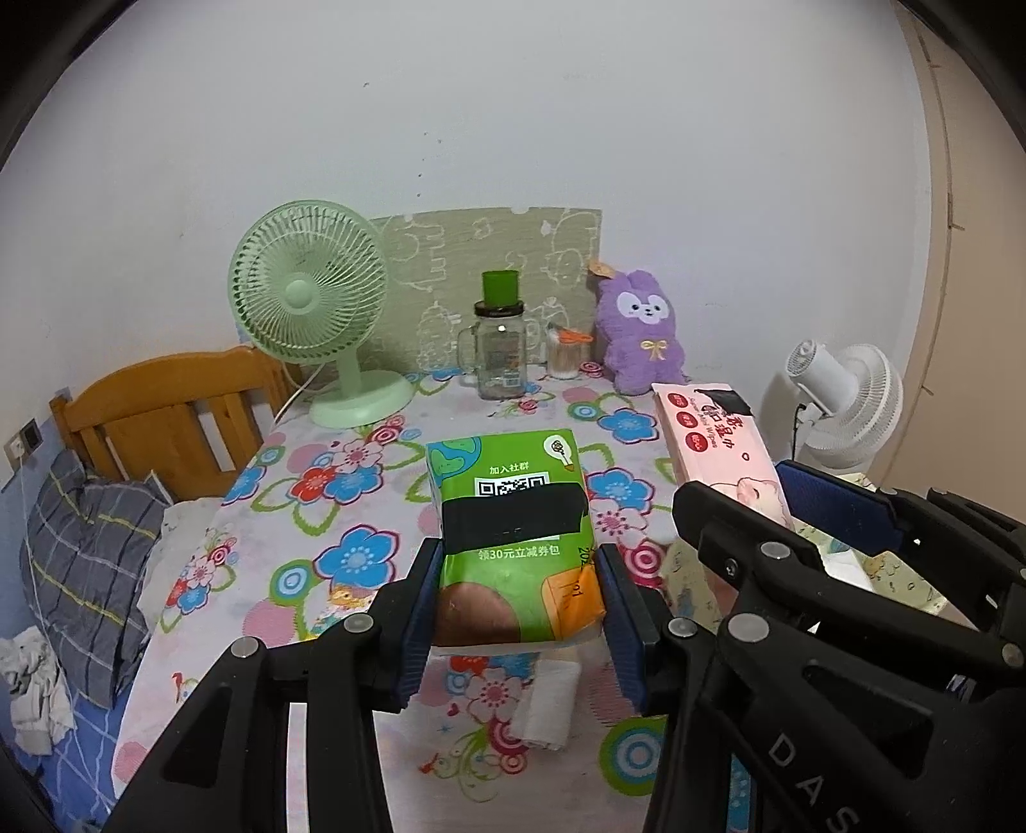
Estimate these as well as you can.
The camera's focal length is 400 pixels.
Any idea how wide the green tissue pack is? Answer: Approx. 0.043 m
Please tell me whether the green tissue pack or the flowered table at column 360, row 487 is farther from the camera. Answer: The flowered table
